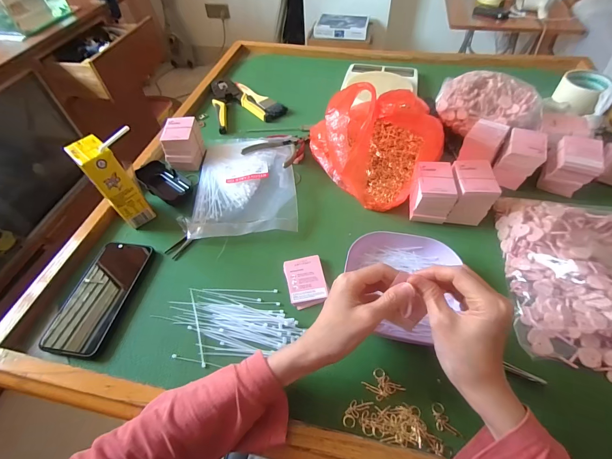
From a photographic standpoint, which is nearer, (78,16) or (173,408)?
(173,408)

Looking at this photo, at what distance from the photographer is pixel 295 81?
0.777 meters

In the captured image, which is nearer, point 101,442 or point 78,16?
point 101,442

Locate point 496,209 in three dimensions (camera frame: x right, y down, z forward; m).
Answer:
(0.279, -0.029, 0.455)

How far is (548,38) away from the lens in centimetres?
157.1

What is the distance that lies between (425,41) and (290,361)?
7.007 ft

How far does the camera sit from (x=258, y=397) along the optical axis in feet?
0.904

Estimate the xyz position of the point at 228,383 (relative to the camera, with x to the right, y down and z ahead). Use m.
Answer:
(-0.069, 0.138, 0.277)

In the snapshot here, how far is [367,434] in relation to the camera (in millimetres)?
306

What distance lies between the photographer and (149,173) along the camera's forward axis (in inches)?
21.10

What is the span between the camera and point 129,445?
253mm

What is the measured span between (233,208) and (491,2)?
1710 millimetres

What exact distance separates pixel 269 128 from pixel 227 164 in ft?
0.469

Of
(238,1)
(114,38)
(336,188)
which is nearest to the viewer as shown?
(336,188)

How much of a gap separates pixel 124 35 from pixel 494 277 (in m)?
1.366

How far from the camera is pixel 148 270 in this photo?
427mm

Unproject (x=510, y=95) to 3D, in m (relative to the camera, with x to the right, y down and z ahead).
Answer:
(0.335, -0.219, 0.508)

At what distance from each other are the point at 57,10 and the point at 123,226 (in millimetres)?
1130

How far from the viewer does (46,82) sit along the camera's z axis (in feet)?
3.326

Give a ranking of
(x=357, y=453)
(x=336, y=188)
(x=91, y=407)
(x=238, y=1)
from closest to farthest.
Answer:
1. (x=357, y=453)
2. (x=91, y=407)
3. (x=336, y=188)
4. (x=238, y=1)

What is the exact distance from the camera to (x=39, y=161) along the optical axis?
120.7cm

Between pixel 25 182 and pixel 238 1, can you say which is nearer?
pixel 25 182

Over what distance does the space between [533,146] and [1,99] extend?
1366mm
